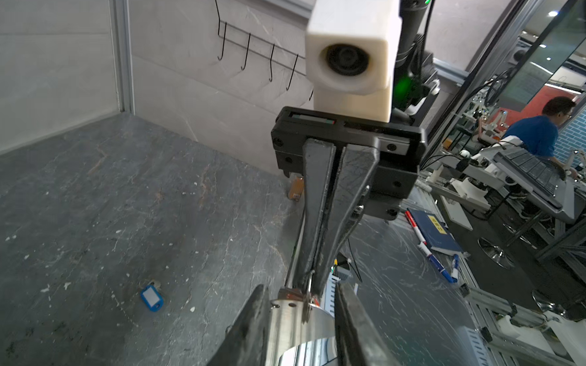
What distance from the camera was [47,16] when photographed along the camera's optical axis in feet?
1.753

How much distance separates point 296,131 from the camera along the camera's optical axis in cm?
14.3

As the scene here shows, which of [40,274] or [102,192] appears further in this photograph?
[102,192]

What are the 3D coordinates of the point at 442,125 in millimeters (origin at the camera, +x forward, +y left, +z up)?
(623, -436, 158)

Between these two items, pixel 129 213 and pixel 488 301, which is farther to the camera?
pixel 488 301

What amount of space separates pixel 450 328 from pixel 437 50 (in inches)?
26.22

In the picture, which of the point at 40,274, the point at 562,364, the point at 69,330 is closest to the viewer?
the point at 69,330

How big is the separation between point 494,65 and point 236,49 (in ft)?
2.319

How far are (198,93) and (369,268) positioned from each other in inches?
29.78

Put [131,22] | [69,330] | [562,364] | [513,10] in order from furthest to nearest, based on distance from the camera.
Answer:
[131,22] → [562,364] → [513,10] → [69,330]

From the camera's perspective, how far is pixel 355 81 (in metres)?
0.093

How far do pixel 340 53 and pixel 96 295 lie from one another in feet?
1.695

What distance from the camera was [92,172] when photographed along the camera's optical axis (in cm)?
57.2

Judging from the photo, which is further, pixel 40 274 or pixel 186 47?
pixel 186 47

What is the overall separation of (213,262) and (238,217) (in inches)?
5.32

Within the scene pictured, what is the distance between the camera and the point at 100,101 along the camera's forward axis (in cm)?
74.1

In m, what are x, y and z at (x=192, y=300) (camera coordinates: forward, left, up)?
(0.434, 0.183, -0.202)

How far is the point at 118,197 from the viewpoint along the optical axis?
544 millimetres

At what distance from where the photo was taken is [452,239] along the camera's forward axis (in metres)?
0.806

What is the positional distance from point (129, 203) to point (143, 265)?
165 millimetres

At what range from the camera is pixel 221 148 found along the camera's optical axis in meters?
0.865

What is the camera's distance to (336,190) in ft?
0.404

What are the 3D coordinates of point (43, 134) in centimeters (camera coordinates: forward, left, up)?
(61.8, 66.6, 12.4)
